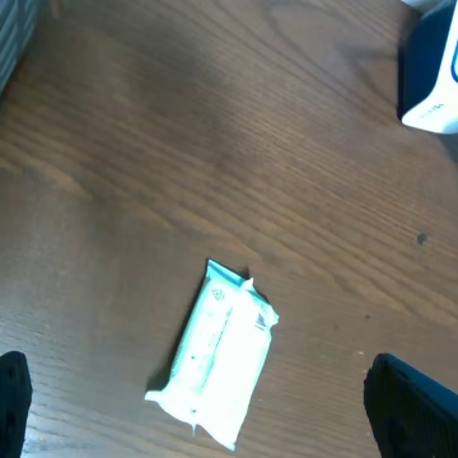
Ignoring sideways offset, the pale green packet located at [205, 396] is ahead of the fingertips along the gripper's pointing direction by 0.163m.
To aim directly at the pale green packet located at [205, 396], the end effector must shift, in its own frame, down.
